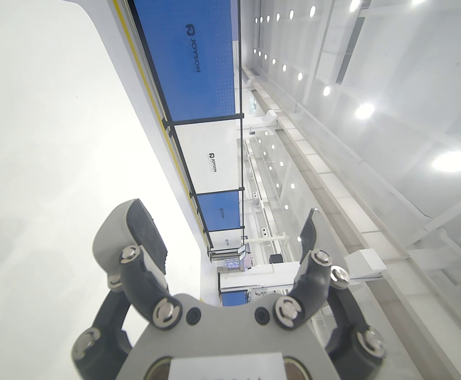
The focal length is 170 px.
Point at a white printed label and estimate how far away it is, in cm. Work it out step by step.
Pixel: (256, 366)
Edges: (170, 366), (283, 366)
Size in the image = 283 - 170 = 113 px
Real size ~ 3.2 cm
Depth = focal length * real size / size in the image = 170 * 3.2 / 113 = 4.8 cm
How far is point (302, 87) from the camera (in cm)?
449.5
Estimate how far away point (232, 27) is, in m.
1.56
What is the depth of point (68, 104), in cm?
22.3
